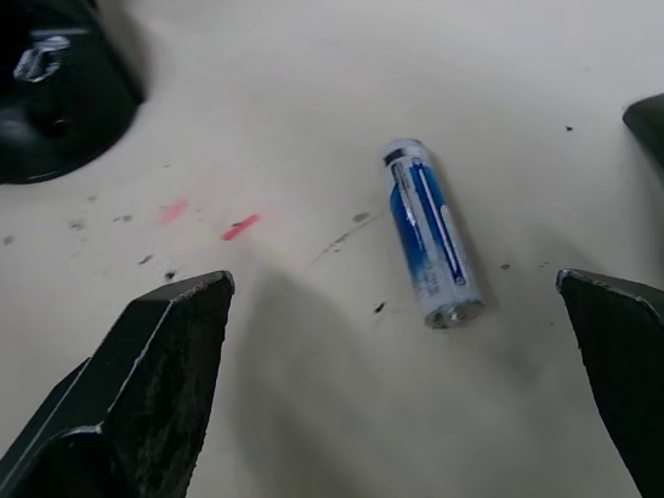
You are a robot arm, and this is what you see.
**Distance, the spot at pixel (54, 37) to the spot at pixel (410, 261)? Report lengths in mm. Tell me briefly.**
Looks like 116 millimeters.

**How much more distant from the viewpoint is the spot at pixel (410, 261) than the spot at pixel (652, 375)? Report lengths in mm. Tell me briefly.**
42 millimeters farther.

**Give me the range from the camera to the spot at pixel (293, 400). Report lengths in mm. Tell me briefly.**
Roughly 103 millimeters from the viewpoint.

